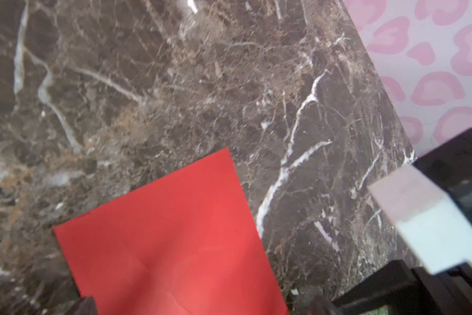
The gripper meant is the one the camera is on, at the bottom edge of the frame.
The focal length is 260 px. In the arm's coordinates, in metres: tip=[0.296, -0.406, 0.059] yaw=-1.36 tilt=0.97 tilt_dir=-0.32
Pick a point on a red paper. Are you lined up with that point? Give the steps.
Red paper: at (165, 256)
Where the gripper would land if it went straight down: (150, 296)
Gap right in the image ≈ 0.008 m
Gap up in the image ≈ 0.018 m
Image right, in the arm's axes = (cos(yaw), sin(yaw)) = (cos(-1.36), sin(-1.36)) = (0.209, -0.978)
Image up, in the arm's axes = (-sin(yaw), cos(yaw)) = (0.978, 0.209)
Move = gap right * image right + gap up * image up = 0.008 * (0.209, -0.978) + 0.018 * (0.978, 0.209) = (0.019, -0.004) m
Target = tip + move = (0.296, -0.406) + (0.019, -0.004) = (0.315, -0.410) m
Length of the move = sqrt(0.019^2 + (-0.004)^2) = 0.019 m
Lined up (within 0.02 m)? 0.019 < 0.02, so yes
